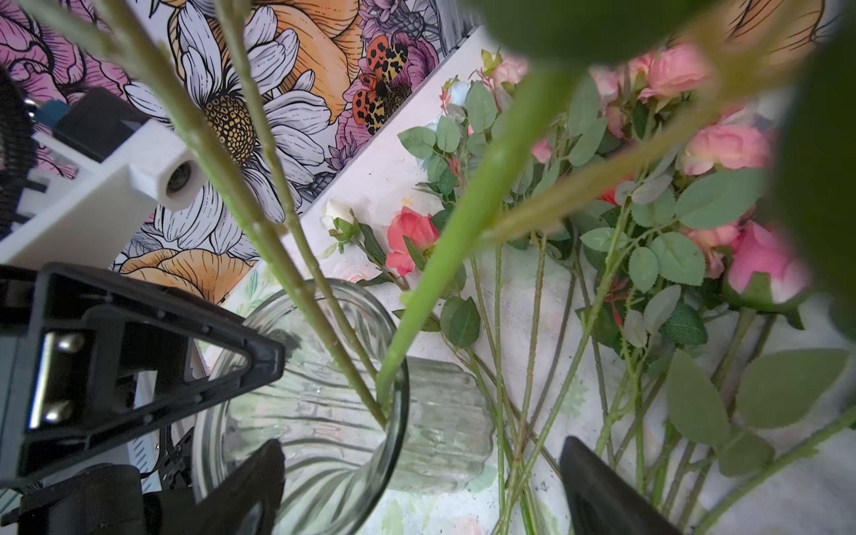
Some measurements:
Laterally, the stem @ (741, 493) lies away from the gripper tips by 22 cm to the right.
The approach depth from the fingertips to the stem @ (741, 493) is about 6 cm.
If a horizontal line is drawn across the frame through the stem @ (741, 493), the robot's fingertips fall above it.
